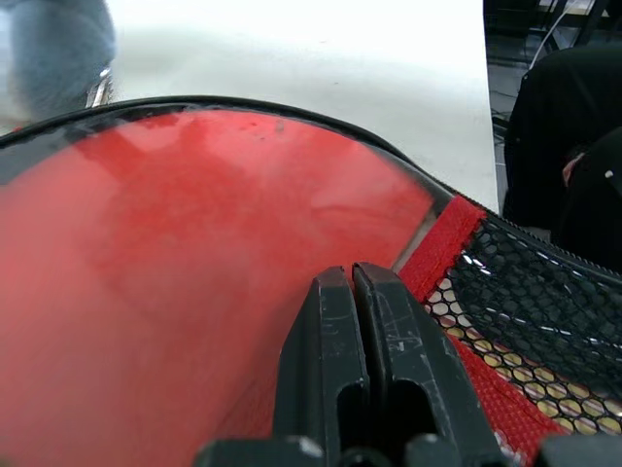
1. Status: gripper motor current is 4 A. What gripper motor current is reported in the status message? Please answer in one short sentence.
The reported gripper motor current is 4 A.
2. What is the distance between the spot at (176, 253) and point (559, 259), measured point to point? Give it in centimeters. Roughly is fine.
The distance of the spot at (176, 253) from point (559, 259) is about 11 centimetres.
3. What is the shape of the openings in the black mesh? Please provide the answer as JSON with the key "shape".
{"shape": "hexagonal"}
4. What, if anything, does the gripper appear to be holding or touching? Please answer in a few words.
Possibly touching the red and black item
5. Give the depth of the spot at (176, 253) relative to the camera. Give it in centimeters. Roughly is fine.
In this image, the depth of the spot at (176, 253) is roughly 11 centimetres.
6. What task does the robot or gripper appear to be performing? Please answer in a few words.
Handling a red and black mesh item
